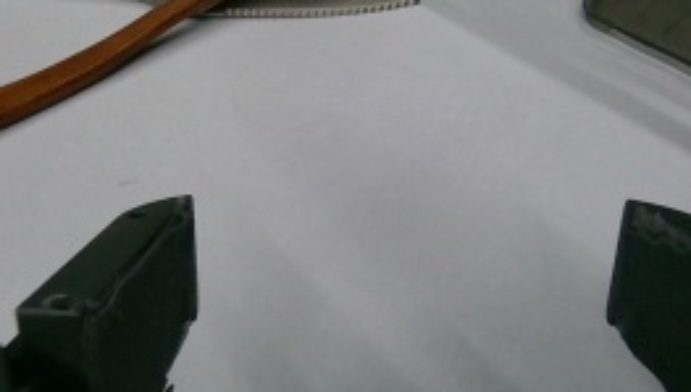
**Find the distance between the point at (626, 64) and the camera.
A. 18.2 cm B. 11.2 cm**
A.

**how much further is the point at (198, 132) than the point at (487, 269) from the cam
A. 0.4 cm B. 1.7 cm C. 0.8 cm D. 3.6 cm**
D.

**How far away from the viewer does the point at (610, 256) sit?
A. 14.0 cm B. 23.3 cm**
A.

